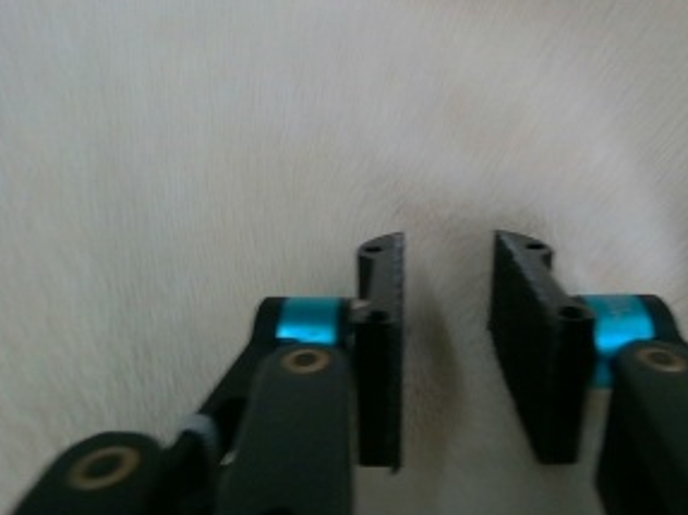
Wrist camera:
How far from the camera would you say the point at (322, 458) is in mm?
55

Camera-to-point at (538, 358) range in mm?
83

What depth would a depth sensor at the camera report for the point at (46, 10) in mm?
177

